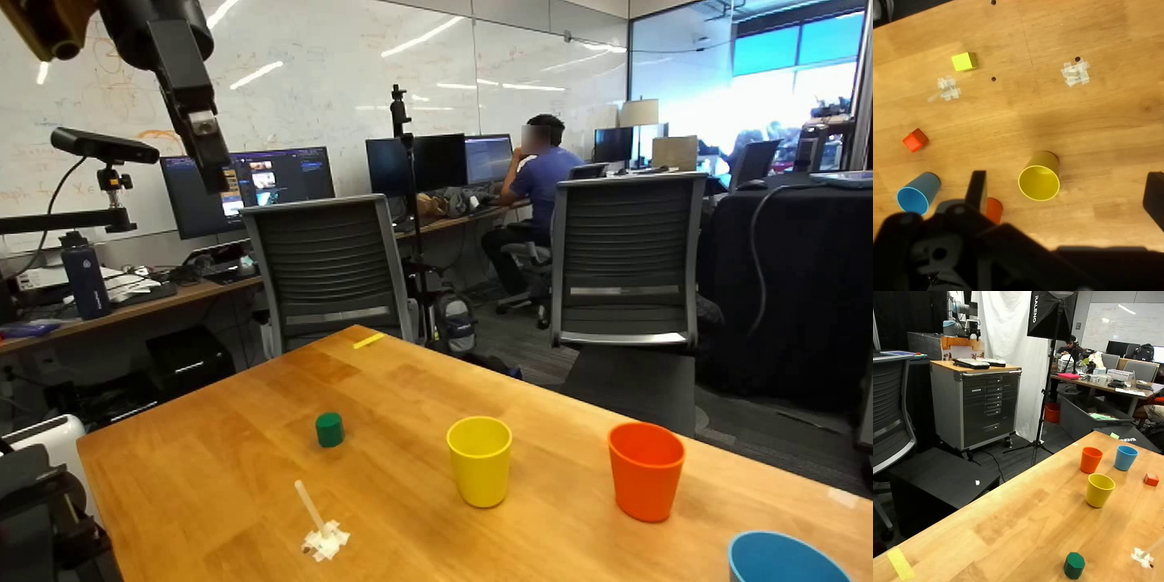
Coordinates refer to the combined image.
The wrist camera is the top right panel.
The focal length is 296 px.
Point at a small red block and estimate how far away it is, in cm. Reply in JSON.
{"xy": [915, 140], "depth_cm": 64.1}
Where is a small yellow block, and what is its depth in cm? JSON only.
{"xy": [964, 61], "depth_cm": 53.5}
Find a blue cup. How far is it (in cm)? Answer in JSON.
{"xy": [918, 194], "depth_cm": 69.6}
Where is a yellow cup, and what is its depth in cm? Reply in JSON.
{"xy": [1039, 183], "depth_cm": 60.4}
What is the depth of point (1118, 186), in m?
0.601
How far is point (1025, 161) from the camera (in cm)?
63.0
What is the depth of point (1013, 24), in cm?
51.7
